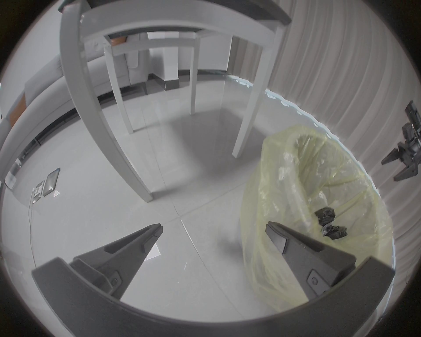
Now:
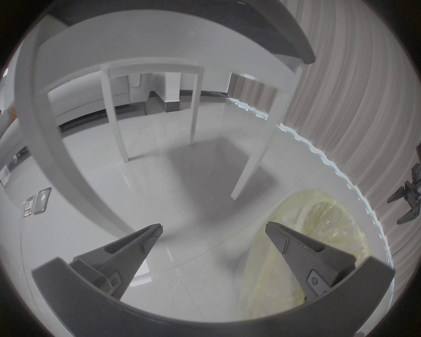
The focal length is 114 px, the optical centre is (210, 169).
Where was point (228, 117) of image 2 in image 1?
[228, 91]
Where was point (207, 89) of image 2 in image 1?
[206, 68]
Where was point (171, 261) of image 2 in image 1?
[175, 212]
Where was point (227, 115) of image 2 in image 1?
[227, 90]
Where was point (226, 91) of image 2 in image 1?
[226, 68]
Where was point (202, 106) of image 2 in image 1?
[202, 83]
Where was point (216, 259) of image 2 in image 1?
[219, 209]
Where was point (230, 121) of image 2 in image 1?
[230, 95]
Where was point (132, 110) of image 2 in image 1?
[132, 93]
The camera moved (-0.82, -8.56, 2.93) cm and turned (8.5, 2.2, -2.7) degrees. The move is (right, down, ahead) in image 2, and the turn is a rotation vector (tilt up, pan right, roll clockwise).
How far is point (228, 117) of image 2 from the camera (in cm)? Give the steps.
Match in image 1: (228, 91)
Lens distortion: too large to triangulate
Depth ≈ 105.5 cm
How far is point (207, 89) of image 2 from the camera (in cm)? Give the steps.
Match in image 1: (206, 68)
Lens distortion: too large to triangulate
Depth ≈ 162.5 cm
